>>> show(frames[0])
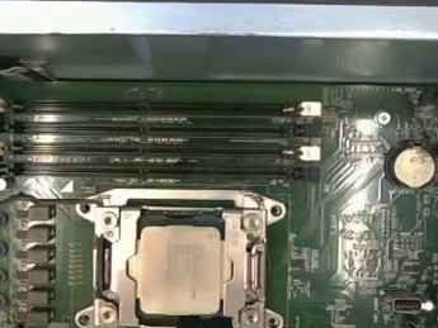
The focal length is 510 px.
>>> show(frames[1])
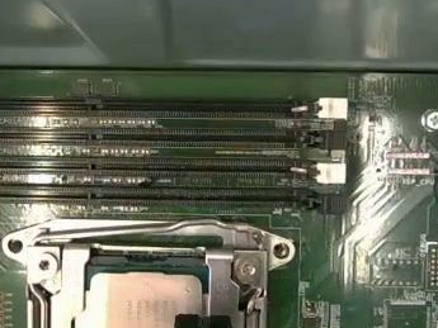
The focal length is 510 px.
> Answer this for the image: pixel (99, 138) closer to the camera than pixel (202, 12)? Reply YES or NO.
NO
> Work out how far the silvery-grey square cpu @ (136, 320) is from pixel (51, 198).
About 52 mm, straight-line.
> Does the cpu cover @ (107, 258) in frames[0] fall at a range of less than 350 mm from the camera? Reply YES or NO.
YES
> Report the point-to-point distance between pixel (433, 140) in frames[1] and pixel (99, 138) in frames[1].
I get 117 mm.
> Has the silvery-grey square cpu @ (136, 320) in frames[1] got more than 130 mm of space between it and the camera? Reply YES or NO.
YES
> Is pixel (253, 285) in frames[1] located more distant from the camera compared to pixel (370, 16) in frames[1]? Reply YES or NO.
YES
